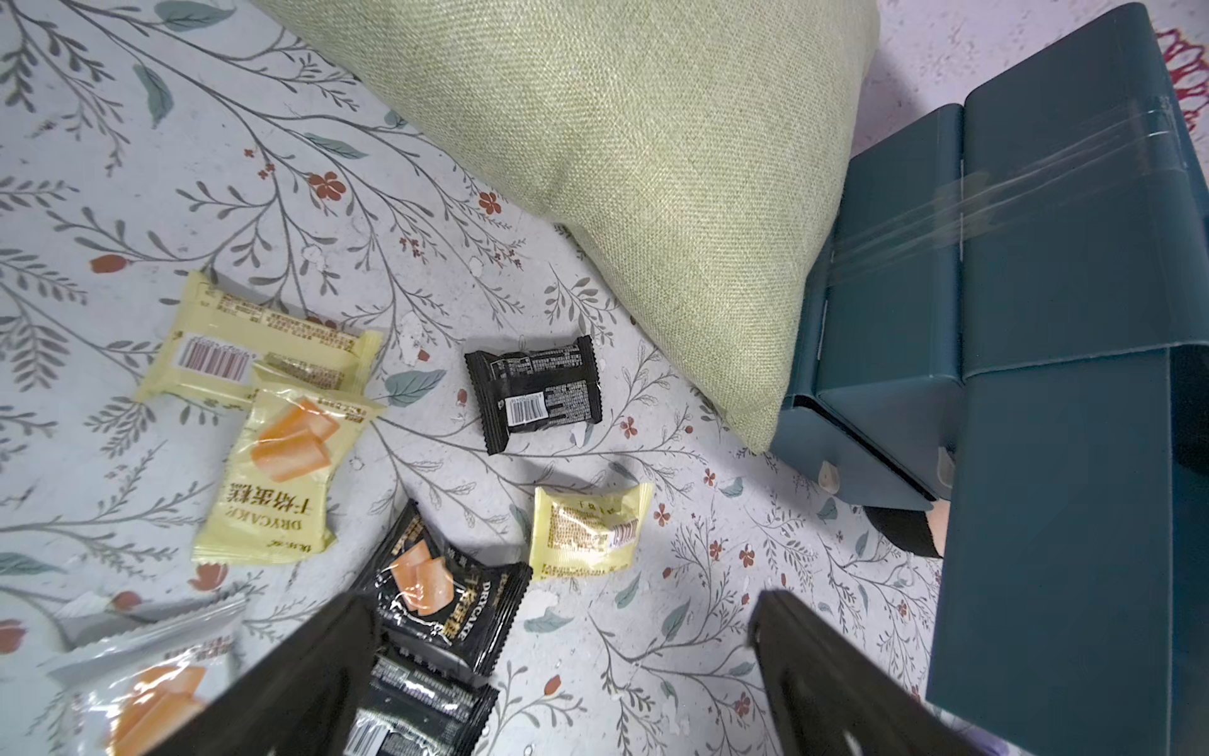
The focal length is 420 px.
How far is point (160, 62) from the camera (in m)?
0.192
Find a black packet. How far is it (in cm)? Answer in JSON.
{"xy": [535, 389], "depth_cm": 24.4}
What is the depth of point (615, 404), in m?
0.291
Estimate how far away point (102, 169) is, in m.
0.176
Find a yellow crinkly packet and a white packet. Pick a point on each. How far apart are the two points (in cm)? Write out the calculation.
Yellow crinkly packet: pixel (266, 523), depth ≈ 16.9 cm
White packet: pixel (148, 675), depth ≈ 15.4 cm
Difference in the image plane ≈ 5.8 cm
Depth difference = 16.9 - 15.4 = 1.5 cm
Distance = √(difference in the image plane² + depth difference²) = √(5.8² + 1.5²) = 6.0 cm
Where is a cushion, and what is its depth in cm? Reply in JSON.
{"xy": [657, 121], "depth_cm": 18.1}
